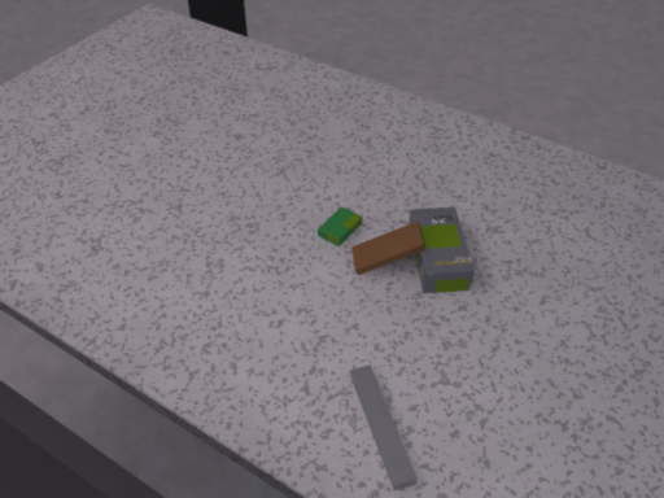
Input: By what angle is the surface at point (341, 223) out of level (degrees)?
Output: about 1 deg
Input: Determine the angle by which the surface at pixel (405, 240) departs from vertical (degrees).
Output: about 65 deg
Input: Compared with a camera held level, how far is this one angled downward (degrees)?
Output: about 45 deg
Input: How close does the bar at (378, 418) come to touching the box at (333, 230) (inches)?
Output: about 8.5 inches
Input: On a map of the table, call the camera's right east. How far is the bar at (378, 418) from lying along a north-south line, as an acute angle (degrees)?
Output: about 17 deg
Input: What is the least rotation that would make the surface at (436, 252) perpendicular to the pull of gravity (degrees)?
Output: about 0 deg
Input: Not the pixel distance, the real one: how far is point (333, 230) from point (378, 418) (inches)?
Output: about 12.1 inches
